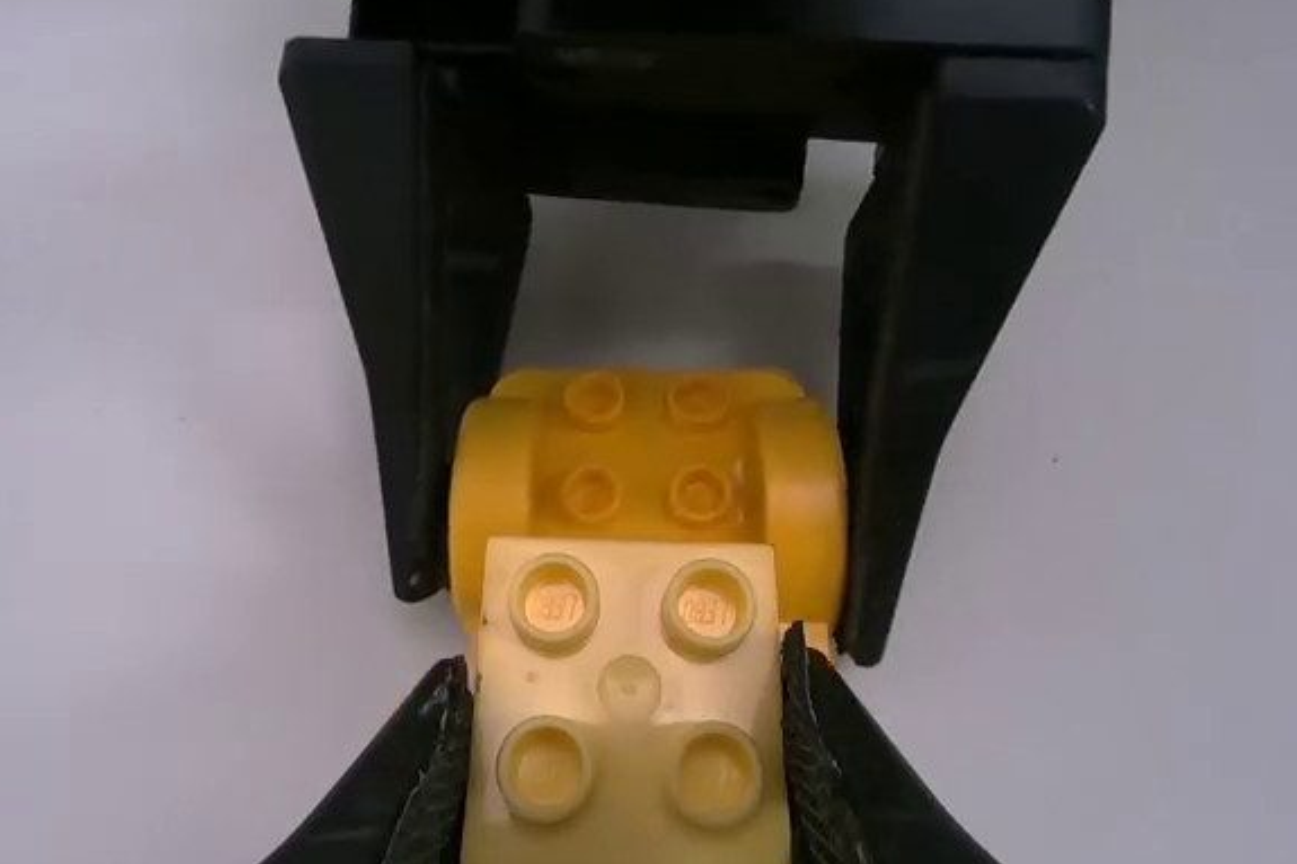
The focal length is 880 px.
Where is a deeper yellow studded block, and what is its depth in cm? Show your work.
Location: (603, 454)
Edge pixels: (451, 501), (844, 496)
Apparent span = sqrt((844 - 451)^2 + (501 - 496)^2) = 393 px
Actual span: about 4.9 cm
Distance from the camera = focal length * actual span / apparent span = 880 * 4.9 / 393 = 11.0 cm
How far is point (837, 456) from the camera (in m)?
0.113
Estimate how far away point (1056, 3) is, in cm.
9.8
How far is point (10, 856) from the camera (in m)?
0.129
